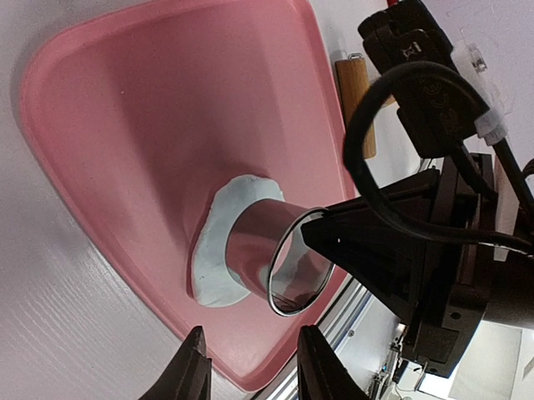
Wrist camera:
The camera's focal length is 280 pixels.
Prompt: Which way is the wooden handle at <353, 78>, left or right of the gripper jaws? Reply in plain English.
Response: The side of the gripper that the wooden handle at <353, 78> is on is the right.

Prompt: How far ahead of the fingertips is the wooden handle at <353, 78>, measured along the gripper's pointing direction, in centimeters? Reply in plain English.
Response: Depth-wise, along the approach, the wooden handle at <353, 78> lies in front of the fingers by 21.6 centimeters.

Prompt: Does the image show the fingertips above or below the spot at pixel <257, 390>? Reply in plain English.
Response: In the image, the fingertips are above the spot at pixel <257, 390>.

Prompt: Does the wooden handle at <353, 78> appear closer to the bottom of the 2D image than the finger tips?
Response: No.

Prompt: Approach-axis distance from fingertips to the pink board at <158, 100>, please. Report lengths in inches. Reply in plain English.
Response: To be level with the pink board at <158, 100>, the gripper must still advance 3.3 inches.

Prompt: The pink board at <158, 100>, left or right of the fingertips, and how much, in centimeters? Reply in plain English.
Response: The side-to-side move that centers the gripper on the pink board at <158, 100> is 5.4 centimeters left.

